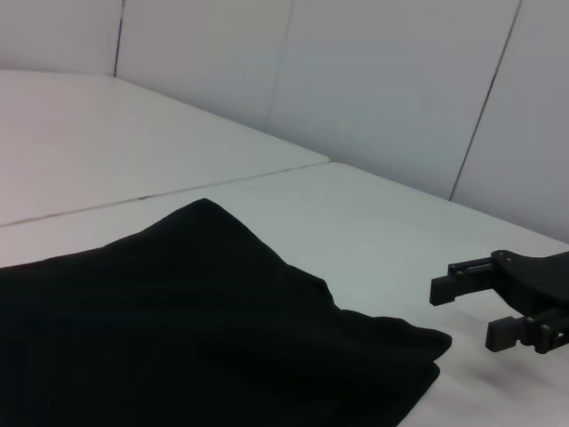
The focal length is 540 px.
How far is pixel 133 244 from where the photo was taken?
423 mm

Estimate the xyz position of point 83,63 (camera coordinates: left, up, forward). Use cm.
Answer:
(38.1, 30.0, 106.8)

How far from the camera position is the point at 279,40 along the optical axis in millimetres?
925

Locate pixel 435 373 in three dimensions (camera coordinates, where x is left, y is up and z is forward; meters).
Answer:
(-0.106, -0.106, 0.370)

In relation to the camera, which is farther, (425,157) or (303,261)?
(425,157)

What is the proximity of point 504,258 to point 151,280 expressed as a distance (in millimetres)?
252

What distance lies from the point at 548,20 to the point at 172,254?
60.1 centimetres

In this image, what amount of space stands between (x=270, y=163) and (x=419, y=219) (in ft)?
0.754

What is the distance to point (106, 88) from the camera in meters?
1.027

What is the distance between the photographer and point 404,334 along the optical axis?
39.9 centimetres

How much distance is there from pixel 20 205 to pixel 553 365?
0.459 m

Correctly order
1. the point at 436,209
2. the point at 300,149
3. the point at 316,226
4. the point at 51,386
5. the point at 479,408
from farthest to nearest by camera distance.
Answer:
the point at 300,149 > the point at 436,209 > the point at 316,226 > the point at 479,408 > the point at 51,386

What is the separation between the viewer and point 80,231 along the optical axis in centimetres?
45.6

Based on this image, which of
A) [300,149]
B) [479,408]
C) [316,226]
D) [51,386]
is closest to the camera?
[51,386]

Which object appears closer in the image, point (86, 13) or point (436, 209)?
point (436, 209)

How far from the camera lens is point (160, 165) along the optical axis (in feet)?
2.195

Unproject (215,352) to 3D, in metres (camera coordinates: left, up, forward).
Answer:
(0.038, -0.082, 0.326)

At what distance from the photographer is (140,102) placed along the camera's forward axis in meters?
0.973

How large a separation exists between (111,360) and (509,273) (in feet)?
0.873

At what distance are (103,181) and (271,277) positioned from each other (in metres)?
0.250

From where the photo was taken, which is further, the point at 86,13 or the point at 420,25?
the point at 86,13

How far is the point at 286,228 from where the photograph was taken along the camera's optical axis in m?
0.570

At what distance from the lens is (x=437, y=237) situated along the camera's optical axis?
656mm
